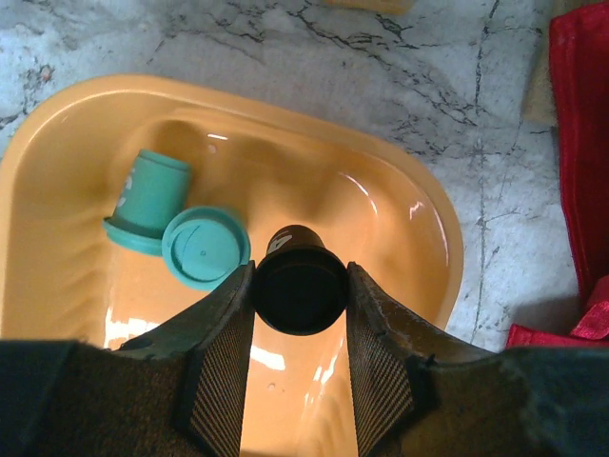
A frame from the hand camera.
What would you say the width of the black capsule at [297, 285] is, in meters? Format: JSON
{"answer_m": 0.035}
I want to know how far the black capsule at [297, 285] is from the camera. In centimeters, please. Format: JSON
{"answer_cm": 13.0}
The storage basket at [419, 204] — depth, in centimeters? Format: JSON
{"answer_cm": 14.1}
